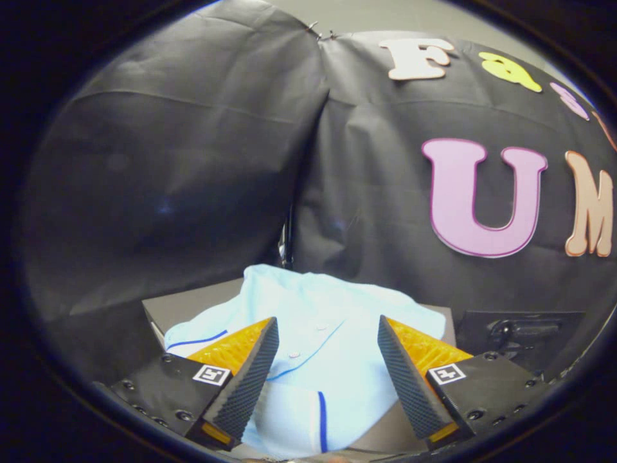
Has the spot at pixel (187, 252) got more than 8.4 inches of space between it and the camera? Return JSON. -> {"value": true}
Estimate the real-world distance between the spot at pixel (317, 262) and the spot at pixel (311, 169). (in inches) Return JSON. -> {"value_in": 10.8}
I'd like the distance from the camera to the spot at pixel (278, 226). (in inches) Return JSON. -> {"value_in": 20.4}
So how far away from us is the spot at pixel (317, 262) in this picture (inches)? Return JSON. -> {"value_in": 21.1}
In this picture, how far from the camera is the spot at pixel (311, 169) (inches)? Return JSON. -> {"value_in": 20.6}
